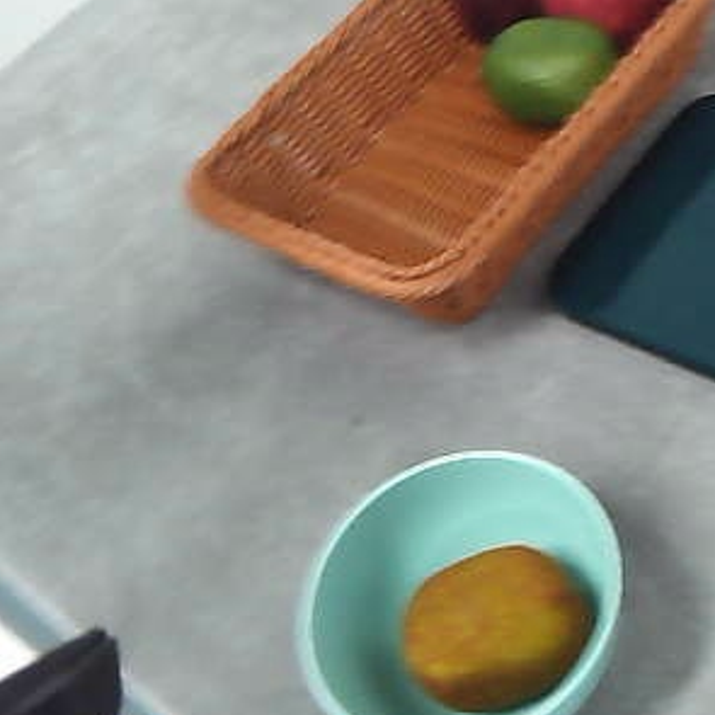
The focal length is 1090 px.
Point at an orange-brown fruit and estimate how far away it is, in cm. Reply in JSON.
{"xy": [498, 628], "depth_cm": 39.5}
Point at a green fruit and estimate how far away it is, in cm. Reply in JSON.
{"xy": [553, 69], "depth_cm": 55.3}
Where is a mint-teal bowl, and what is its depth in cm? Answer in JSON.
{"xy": [347, 624], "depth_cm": 42.0}
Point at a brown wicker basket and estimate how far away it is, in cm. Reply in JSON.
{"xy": [415, 136], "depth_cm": 62.4}
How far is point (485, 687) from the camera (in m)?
0.396
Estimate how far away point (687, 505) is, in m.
0.454
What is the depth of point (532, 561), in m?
0.412
